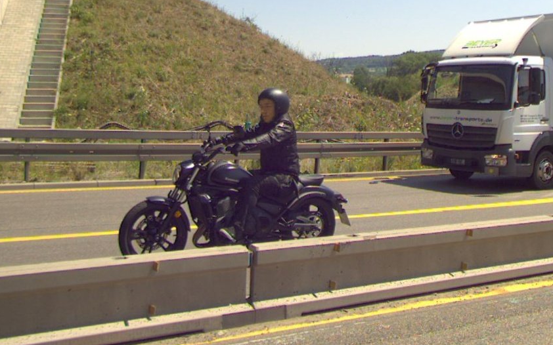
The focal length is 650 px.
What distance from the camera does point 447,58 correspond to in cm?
1368

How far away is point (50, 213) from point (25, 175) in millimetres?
3553

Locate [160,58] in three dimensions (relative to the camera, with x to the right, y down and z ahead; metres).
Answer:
(-3.65, -3.51, 20.39)

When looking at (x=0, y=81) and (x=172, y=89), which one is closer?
(x=0, y=81)

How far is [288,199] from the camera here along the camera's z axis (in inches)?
245

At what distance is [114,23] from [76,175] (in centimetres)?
1069

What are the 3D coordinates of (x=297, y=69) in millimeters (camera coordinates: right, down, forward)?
(799, -3630, 23251)

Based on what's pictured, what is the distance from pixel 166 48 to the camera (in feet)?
68.9

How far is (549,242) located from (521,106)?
21.8 ft

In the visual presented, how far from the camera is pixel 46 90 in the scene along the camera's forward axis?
17.7m

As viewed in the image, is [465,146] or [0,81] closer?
[465,146]

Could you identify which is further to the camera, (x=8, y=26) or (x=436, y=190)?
(x=8, y=26)

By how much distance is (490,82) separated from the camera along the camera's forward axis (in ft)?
46.3

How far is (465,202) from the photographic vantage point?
10.1m

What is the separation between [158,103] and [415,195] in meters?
9.79

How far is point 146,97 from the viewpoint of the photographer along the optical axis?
18.6m

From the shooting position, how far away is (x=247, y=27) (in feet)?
80.0

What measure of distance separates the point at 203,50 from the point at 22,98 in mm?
6497

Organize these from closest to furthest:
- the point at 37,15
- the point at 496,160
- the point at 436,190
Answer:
1. the point at 436,190
2. the point at 496,160
3. the point at 37,15

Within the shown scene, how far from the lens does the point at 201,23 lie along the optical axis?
23238 millimetres

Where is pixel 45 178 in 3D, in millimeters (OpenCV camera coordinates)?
(-3737, 75, 10737)

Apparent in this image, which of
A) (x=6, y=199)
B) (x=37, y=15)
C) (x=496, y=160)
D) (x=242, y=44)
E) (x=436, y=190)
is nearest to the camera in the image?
(x=6, y=199)

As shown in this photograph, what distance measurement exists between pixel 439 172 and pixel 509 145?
238 cm
